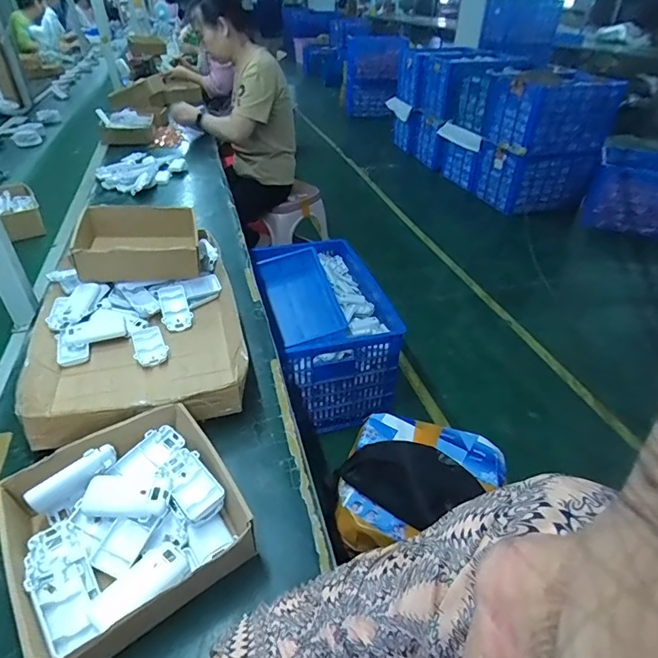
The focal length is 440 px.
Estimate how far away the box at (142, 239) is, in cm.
87.1
